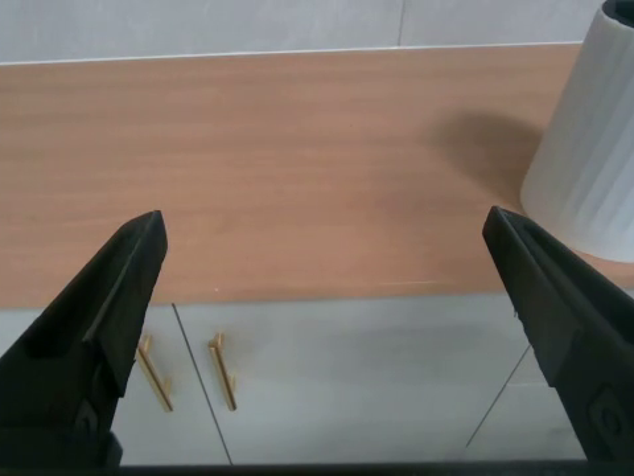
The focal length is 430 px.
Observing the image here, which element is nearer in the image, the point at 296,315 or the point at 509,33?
the point at 296,315

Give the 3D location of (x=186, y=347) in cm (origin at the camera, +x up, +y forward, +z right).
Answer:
(-11.8, 46.1, -14.2)

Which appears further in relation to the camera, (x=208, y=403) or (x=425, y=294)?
(x=208, y=403)

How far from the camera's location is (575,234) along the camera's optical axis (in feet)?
1.419

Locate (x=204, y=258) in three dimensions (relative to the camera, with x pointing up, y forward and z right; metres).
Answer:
(-0.020, 0.422, -0.112)

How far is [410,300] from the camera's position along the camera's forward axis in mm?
412

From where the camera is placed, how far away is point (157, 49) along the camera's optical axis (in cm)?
82.0

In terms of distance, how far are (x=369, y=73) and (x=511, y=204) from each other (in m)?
0.398

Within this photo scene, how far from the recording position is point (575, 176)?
16.20 inches

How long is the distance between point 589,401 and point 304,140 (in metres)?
0.538

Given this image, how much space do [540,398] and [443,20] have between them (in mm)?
686

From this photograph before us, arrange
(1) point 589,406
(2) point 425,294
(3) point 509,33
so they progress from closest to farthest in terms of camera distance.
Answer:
1. (1) point 589,406
2. (2) point 425,294
3. (3) point 509,33

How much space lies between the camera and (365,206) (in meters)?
0.487

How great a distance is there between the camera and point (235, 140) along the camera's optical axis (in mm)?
593

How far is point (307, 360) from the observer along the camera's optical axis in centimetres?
50.4

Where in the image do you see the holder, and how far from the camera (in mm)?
(628, 146), 367 mm

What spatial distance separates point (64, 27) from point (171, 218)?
0.570 m

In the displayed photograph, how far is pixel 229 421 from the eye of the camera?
63.2cm
